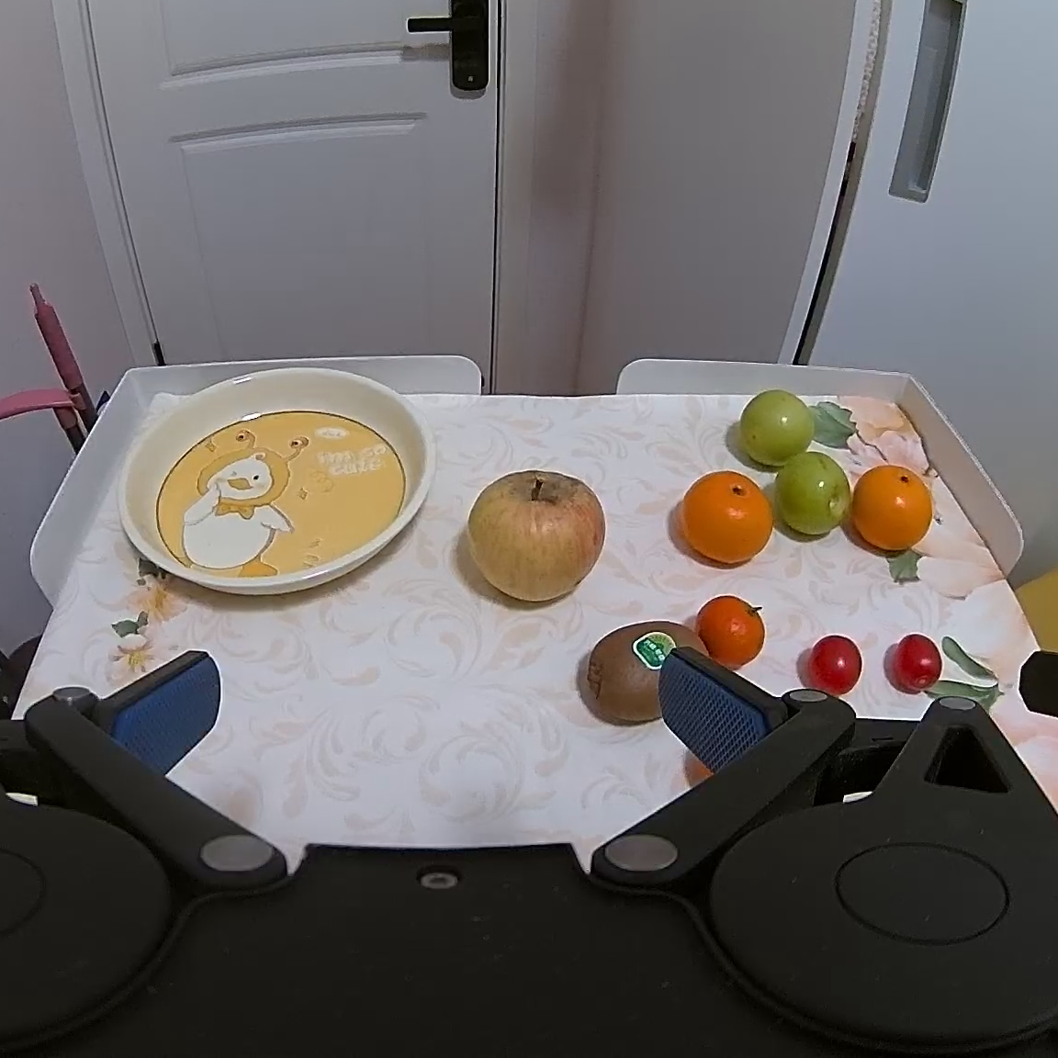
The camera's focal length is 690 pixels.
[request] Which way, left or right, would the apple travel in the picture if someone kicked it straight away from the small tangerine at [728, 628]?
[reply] left
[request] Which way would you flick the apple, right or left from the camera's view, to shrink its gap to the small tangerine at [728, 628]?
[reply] right
